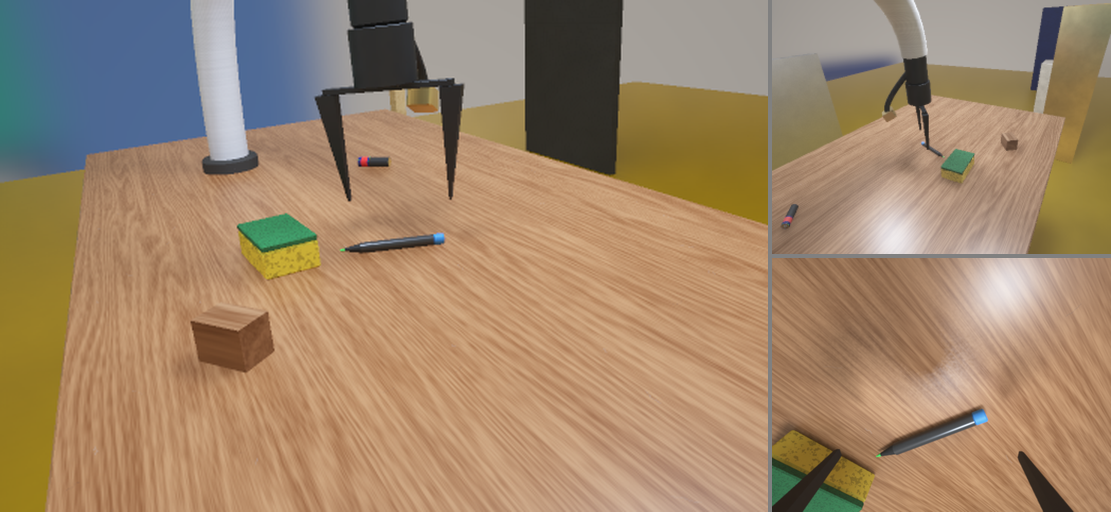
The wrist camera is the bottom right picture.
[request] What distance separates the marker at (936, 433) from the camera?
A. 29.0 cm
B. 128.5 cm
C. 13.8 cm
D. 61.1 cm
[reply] C
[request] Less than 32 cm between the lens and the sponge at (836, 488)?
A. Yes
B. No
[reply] A
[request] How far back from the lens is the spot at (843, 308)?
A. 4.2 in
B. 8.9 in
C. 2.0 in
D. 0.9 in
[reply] A
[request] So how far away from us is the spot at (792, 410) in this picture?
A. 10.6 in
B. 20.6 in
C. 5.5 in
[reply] C
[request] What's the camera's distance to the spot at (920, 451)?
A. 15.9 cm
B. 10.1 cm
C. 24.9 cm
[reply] A
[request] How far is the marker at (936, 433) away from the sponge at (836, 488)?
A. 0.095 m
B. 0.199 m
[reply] A
